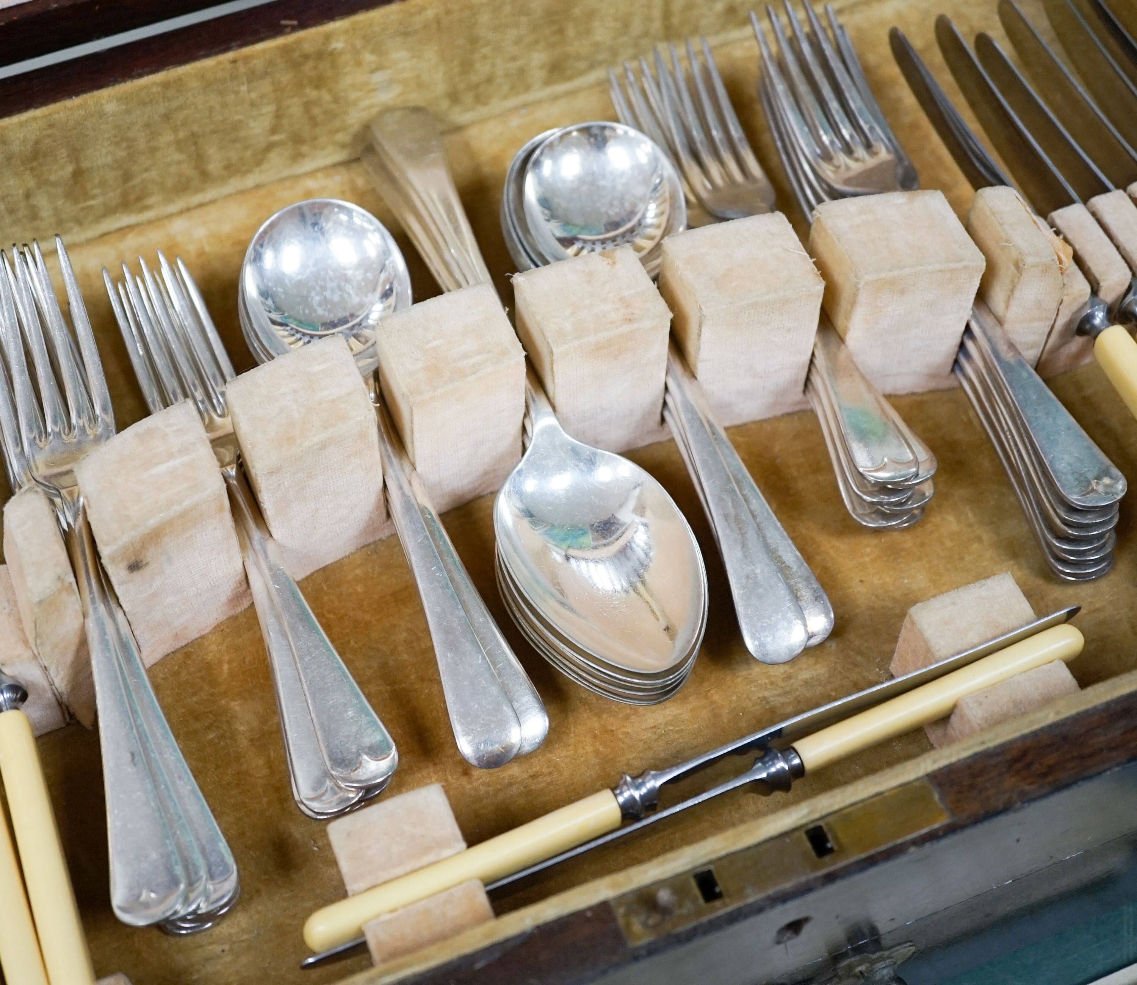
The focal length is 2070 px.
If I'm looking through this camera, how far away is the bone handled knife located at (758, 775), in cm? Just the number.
53

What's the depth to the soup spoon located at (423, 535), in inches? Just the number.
22

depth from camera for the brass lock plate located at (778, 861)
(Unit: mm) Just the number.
490

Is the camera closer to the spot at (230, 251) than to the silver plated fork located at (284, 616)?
no

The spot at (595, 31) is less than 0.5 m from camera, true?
no

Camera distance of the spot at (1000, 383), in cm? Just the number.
60

